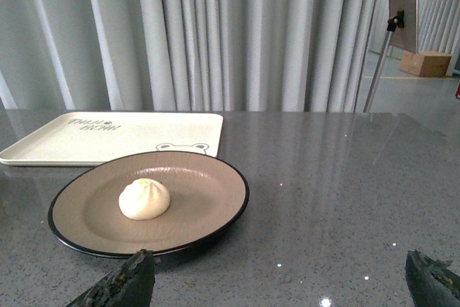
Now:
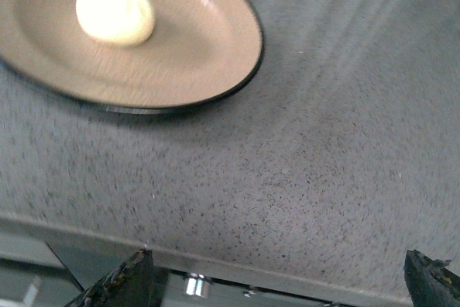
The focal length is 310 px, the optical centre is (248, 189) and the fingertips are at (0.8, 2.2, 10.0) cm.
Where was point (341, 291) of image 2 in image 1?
out of view
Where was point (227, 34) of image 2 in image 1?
[220, 188]
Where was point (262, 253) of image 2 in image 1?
out of view
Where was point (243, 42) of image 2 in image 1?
[233, 188]
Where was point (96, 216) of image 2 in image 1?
out of view
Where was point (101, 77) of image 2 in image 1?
[140, 240]
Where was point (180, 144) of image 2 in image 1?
[205, 273]
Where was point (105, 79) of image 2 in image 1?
[143, 241]
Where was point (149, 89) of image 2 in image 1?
[174, 238]
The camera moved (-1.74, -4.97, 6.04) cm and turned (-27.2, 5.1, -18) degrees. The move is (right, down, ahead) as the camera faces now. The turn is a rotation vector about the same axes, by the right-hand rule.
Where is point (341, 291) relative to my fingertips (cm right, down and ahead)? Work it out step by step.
Match in image 1: out of view, so can't triangulate
Depth by eye ≈ 23.2 cm
Right of the camera = (x - centre x) · depth / focal length = (341 - 248) · 23.2 / 310 = 7.0 cm
Down from the camera = (y - centre y) · depth / focal length = (291 - 189) · 23.2 / 310 = 7.6 cm
From the fingertips = (right, down, depth) - fingertips = (7.0, 7.6, 23.2) - (0.8, 2.2, 10.0) = (6.2, 5.4, 13.2) cm
Between the fingers? no
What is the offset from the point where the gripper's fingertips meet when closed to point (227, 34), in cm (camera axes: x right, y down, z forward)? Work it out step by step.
Match in image 1: (220, 188)
Lens distortion: small, but the parallax is too slight for a reliable depth
Depth by eye ≈ 28.5 cm
Right of the camera ≈ -1.9 cm
Down from the camera ≈ -14.4 cm
From the fingertips = (right, down, depth) - fingertips = (-1.9, -14.4, 28.5) - (0.8, 2.2, 10.0) = (-2.7, -16.6, 18.5) cm
Between the fingers? no
